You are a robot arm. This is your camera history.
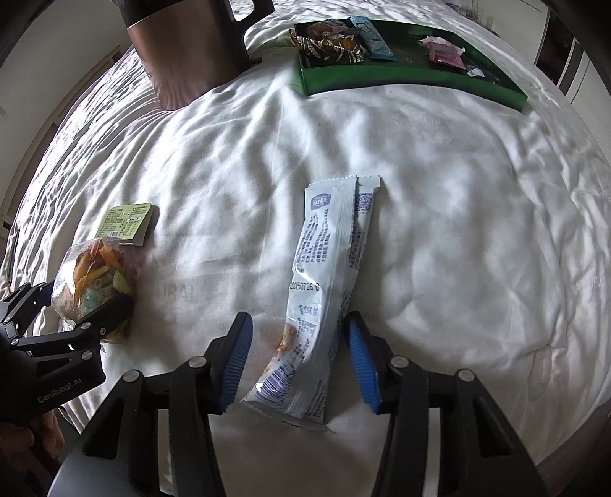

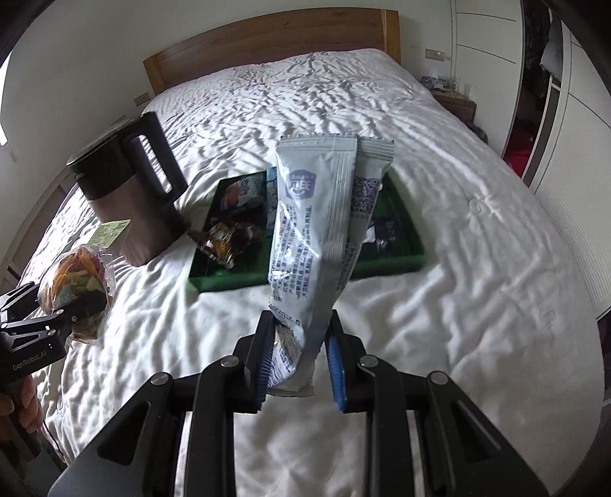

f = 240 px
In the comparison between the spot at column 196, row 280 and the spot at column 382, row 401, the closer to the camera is the spot at column 382, row 401.
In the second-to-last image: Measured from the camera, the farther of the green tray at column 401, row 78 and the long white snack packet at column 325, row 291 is the green tray.
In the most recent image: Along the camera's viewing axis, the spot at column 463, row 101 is 1.018 m out.
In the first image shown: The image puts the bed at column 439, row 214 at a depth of 0.128 m.
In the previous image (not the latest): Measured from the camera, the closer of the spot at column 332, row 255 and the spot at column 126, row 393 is the spot at column 126, row 393.
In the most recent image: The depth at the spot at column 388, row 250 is 0.273 m.
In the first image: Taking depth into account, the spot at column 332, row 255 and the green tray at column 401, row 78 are 0.206 m apart.
